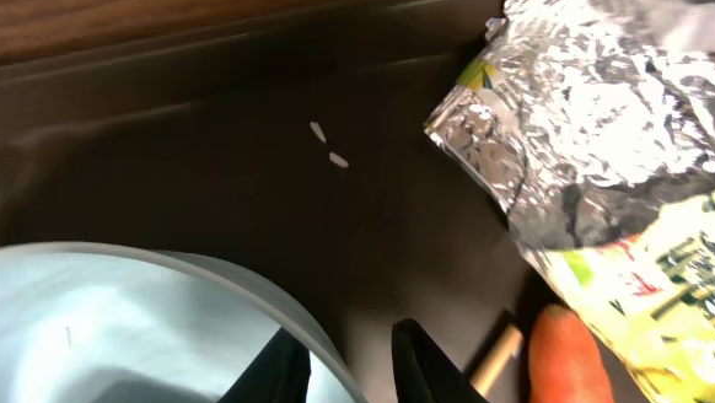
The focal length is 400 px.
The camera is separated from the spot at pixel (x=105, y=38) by 4.3 inches.
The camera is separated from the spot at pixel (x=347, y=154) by 4.4 inches.
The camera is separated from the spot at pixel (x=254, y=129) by 4.4 inches.
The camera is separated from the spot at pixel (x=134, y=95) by 4.3 inches.
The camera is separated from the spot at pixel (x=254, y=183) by 4.4 inches.
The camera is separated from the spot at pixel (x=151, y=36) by 4.3 inches.
